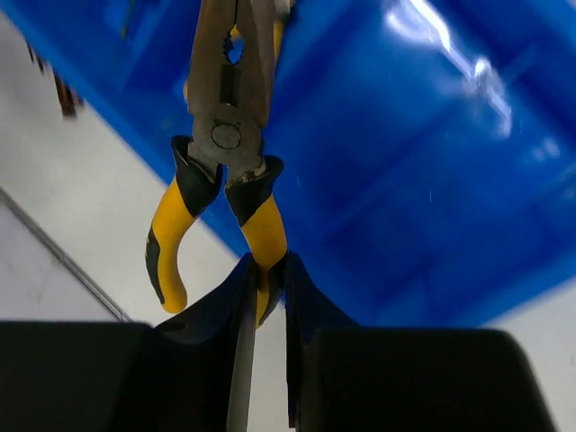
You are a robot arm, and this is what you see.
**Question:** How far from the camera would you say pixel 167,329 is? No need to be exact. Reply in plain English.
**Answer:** The depth of pixel 167,329 is 7cm.

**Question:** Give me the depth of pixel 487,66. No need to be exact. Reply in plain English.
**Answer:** Seen from the camera, pixel 487,66 lies at a depth of 21cm.

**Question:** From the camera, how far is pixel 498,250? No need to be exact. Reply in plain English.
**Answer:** Relative to the camera, pixel 498,250 sits at a depth of 23cm.

